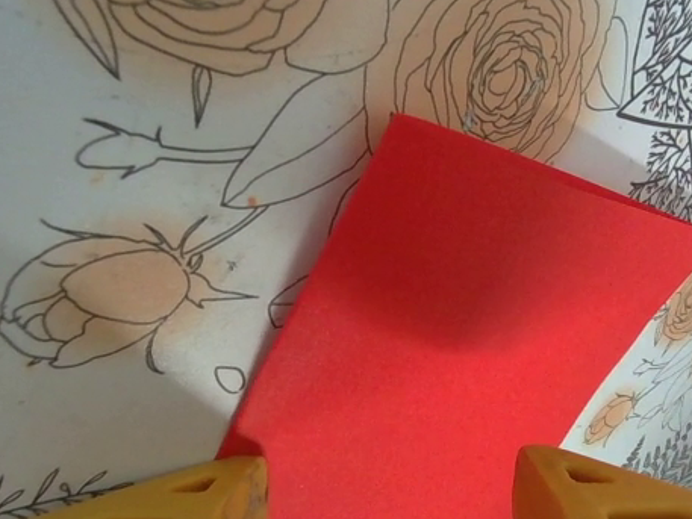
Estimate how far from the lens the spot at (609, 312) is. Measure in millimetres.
120 millimetres
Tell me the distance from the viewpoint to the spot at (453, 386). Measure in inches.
4.2 inches
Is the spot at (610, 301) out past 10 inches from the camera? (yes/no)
no
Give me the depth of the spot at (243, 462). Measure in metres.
0.088 metres
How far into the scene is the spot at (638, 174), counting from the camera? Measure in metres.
0.108 metres
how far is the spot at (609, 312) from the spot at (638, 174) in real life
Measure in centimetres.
3.0 centimetres
